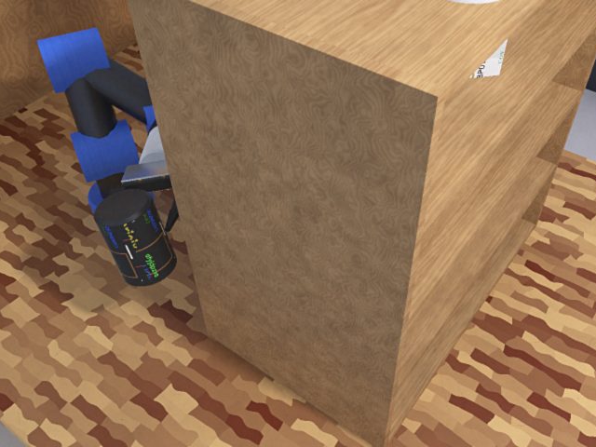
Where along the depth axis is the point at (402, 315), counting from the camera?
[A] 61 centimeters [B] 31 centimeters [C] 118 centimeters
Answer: [A] 61 centimeters
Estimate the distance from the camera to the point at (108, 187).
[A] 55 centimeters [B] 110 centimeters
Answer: [B] 110 centimeters
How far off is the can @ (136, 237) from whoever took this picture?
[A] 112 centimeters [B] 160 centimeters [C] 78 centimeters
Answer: [C] 78 centimeters
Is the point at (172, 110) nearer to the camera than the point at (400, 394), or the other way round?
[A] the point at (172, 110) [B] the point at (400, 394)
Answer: [A] the point at (172, 110)
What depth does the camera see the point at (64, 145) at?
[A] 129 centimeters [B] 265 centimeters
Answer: [A] 129 centimeters
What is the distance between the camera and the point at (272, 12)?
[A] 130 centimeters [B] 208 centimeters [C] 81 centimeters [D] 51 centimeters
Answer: [D] 51 centimeters
